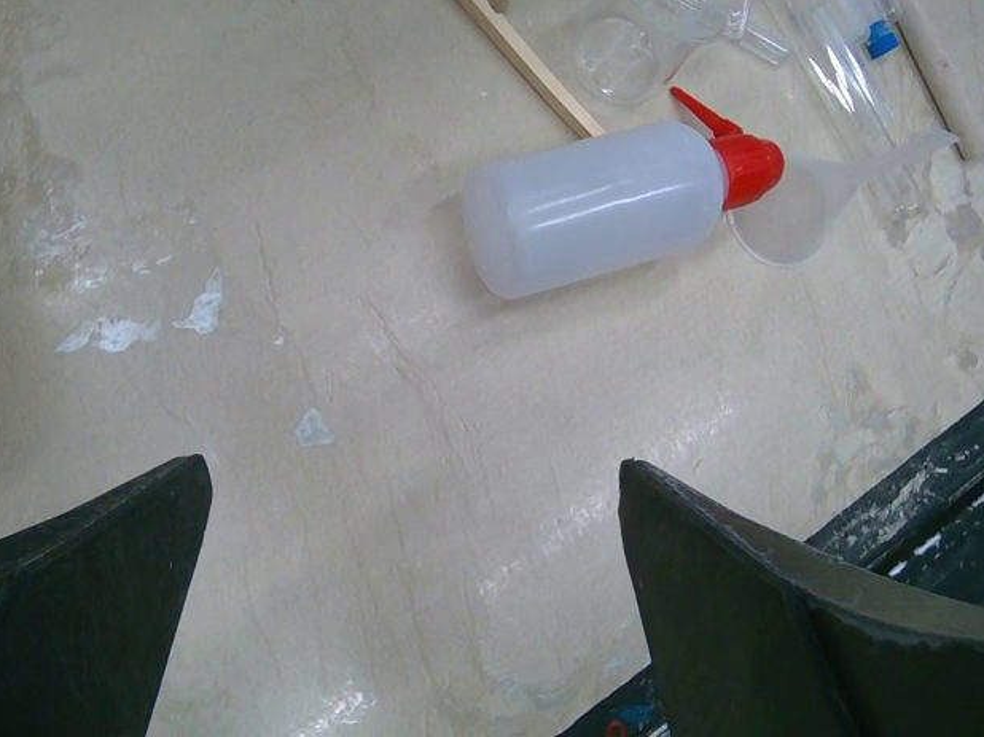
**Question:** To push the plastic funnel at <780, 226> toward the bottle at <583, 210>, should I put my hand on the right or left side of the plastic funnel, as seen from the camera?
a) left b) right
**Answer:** b

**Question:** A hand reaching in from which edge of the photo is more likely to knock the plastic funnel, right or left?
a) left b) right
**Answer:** b

